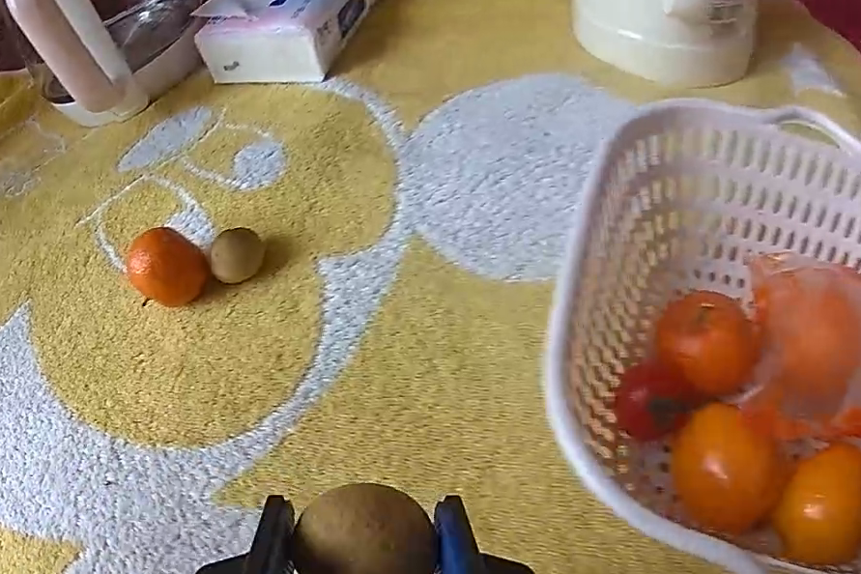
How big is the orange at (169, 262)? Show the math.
Physical span ≈ 3.3 cm
Opposite edges: (144, 296), (188, 239)
Span in pixels = √((188 − 144)² + (296 − 239)²) = 72 px
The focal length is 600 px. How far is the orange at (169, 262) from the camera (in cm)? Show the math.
Depth = focal length × physical span / span in pixels = 600 × 3.3 / 72 = 27.5 cm
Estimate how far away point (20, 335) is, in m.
0.31
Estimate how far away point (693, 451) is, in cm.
16.2
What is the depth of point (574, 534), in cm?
18.6
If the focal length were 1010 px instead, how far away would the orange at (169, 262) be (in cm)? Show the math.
Depth = focal length × physical span / span in pixels = 1010 × 3.3 / 72 = 46.3 cm
